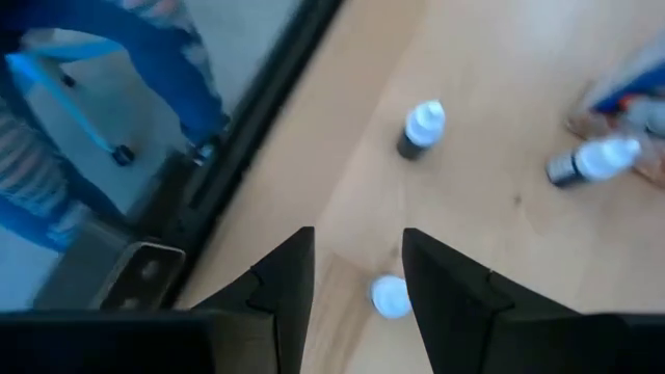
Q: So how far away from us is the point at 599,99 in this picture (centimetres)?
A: Approximately 17.4 cm.
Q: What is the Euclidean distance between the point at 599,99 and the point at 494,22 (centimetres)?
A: Approximately 8.3 cm.
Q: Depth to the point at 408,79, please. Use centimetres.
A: Approximately 21.1 cm.
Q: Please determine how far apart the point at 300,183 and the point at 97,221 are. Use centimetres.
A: Approximately 10.0 cm.
